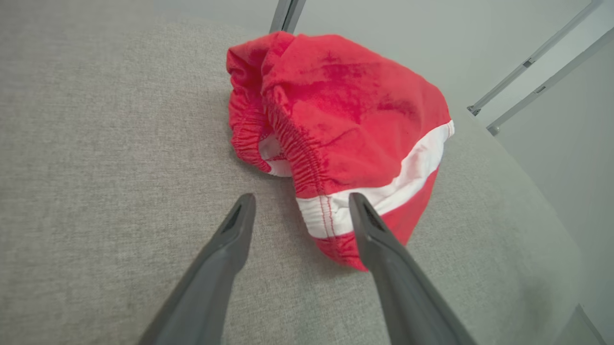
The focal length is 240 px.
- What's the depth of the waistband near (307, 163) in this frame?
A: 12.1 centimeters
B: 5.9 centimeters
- A
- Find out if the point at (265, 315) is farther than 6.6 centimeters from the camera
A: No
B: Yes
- B
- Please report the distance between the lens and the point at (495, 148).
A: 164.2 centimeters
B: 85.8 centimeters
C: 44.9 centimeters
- C
